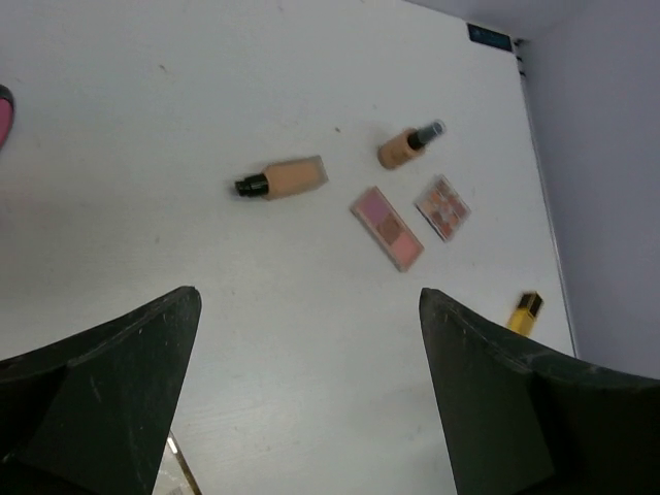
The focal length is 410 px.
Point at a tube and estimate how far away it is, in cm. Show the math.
Location: (284, 179)
Opposite edges: (236, 190), (324, 169)
Apparent size = sqrt((324 - 236)^2 + (190 - 169)^2) = 90 px
Actual size: about 10.1 cm
Distance = focal length * actual size / apparent size = 410 * 10.1 / 90 = 46.0 cm
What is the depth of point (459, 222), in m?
0.569
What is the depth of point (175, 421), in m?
0.368
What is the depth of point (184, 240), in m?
0.397
